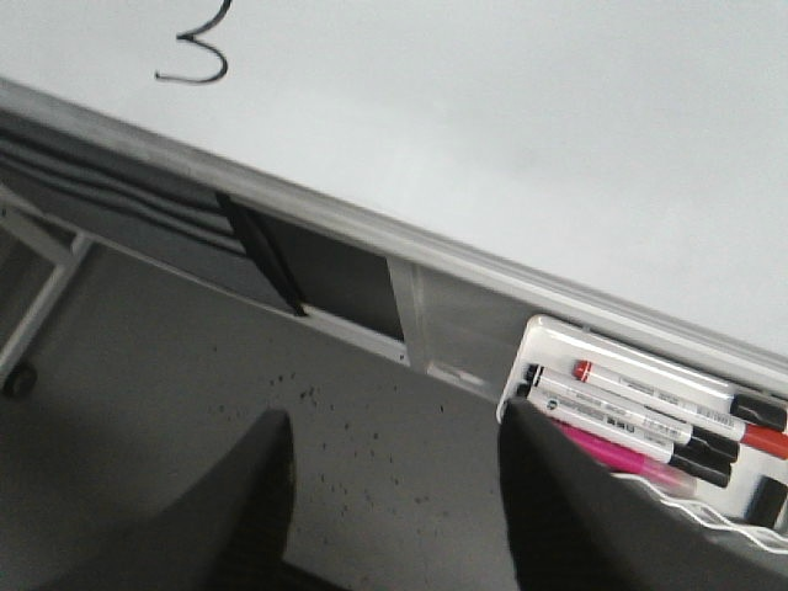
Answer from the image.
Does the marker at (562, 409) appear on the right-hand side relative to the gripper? yes
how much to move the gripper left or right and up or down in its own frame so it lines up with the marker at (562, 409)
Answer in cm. right by 11.6 centimetres, then down by 15.8 centimetres
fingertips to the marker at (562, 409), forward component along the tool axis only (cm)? about 26.1 centimetres
